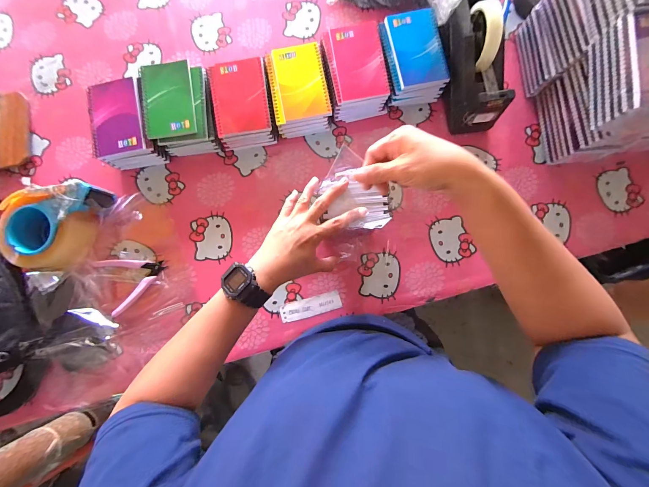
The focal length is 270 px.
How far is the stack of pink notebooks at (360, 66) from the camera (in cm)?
49.1
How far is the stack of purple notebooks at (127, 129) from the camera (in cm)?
48.6
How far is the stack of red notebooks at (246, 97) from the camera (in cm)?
49.4
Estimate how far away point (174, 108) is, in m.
0.459
